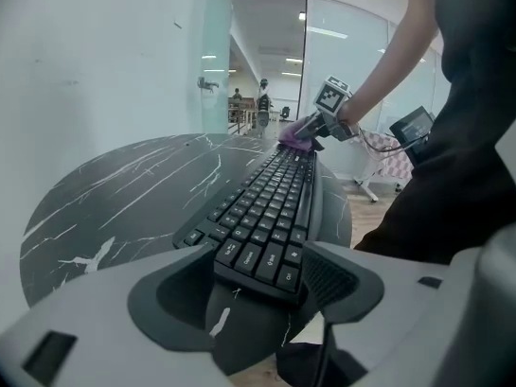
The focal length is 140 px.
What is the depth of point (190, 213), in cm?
19.0
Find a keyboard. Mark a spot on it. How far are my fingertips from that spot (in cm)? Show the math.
Where the fingertips would meet: at (270, 243), depth ≈ 11.0 cm
Keyboard: at (257, 224), depth ≈ 15.8 cm
Ahead = object depth - fingertip depth = 15.8 - 11.0 = 4.8 cm
Right of the fingertips ≈ -1.2 cm
Down from the fingertips ≈ 0.0 cm
Distance = √(ahead² + right² + down²) = √(4.8² + (-1.2)² + 0.0²) = 4.9 cm
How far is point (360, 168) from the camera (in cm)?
167.9
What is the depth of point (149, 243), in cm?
13.5
